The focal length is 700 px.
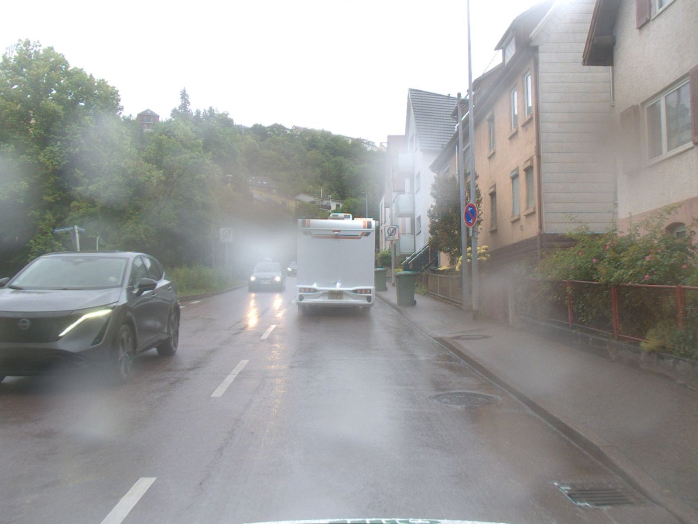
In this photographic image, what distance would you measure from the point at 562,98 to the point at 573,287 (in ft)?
35.2

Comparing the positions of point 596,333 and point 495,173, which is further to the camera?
point 495,173

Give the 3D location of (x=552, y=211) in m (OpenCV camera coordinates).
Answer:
(5.95, -1.41, 20.57)

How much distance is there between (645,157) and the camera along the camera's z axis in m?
14.2

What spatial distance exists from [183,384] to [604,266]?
19.8ft

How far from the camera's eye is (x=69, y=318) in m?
8.51

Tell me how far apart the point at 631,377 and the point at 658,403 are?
1.24 meters

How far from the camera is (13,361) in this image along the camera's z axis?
328 inches

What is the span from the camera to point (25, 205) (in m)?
43.1

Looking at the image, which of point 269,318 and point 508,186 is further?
point 508,186

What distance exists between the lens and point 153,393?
8060 mm

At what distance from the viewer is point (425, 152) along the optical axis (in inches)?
1766

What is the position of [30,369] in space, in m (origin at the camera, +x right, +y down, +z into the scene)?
(-3.79, 1.21, 8.39)

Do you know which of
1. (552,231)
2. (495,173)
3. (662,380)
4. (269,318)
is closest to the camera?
(662,380)

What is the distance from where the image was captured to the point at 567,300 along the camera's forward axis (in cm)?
1209

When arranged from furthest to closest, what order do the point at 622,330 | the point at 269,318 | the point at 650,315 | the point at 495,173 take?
the point at 495,173, the point at 269,318, the point at 622,330, the point at 650,315

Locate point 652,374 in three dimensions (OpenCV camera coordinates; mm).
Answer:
(3583, 1267, 8323)

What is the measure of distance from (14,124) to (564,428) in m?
37.6

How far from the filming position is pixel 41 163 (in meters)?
38.1

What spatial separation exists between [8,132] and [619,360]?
120ft

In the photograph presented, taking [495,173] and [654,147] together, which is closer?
[654,147]

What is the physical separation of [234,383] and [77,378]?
1.89 meters

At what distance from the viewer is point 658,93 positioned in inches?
537
